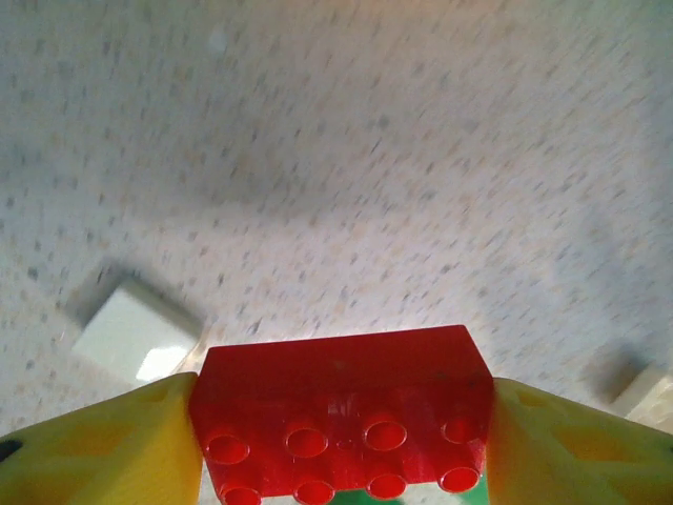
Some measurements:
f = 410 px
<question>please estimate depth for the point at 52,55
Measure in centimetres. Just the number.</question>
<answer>14.7</answer>
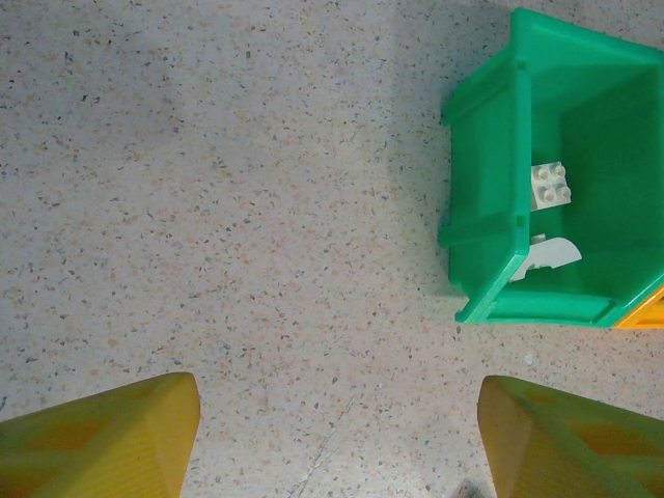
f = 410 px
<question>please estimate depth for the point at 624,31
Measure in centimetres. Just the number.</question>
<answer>36.2</answer>
